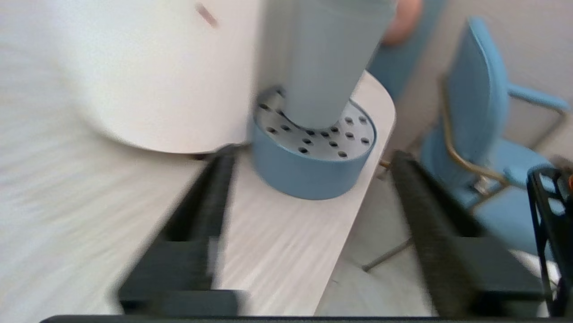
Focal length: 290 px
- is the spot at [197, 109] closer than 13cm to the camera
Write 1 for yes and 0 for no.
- 0
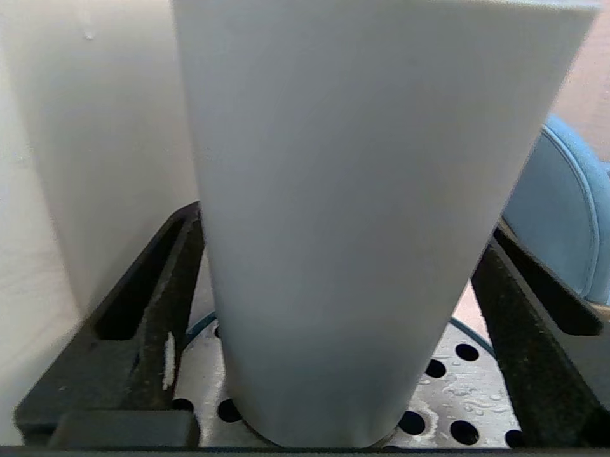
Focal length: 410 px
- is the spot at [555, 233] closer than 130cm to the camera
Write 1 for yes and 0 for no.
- 1
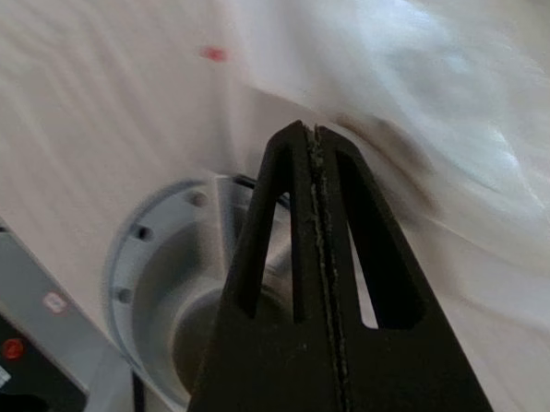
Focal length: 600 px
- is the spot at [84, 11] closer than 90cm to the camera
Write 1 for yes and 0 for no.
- 1
